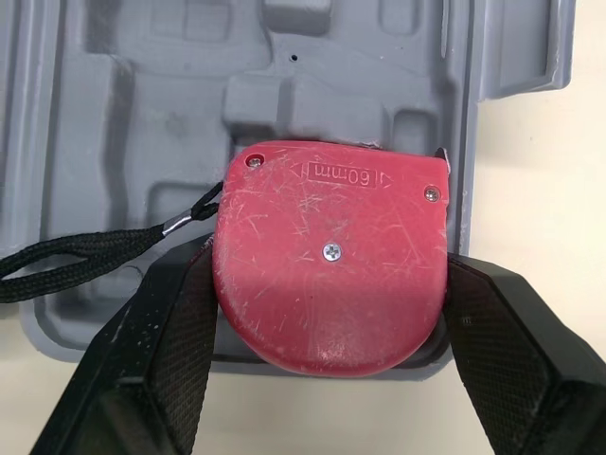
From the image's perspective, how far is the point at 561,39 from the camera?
0.09 m

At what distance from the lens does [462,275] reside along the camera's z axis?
0.09m

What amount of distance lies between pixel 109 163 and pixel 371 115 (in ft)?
0.25

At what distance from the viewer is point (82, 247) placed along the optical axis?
0.309ft

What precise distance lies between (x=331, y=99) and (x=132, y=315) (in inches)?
3.03

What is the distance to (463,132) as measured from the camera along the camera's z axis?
0.11 m

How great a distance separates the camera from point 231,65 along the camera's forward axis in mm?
111

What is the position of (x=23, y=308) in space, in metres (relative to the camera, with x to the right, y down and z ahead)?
(-0.073, 0.021, 0.094)

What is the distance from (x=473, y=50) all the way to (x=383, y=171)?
48mm

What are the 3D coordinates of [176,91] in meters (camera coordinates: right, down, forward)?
(-0.038, -0.041, 0.109)

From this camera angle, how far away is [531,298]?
0.07 metres

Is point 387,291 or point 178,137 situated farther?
point 178,137

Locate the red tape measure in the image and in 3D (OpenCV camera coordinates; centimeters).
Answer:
[329, 256], at (0.6, 0.6, 8.6)

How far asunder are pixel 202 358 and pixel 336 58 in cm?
9.2

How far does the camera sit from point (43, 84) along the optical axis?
0.322ft

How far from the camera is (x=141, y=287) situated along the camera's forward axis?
0.07m

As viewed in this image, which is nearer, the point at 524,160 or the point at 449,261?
the point at 449,261
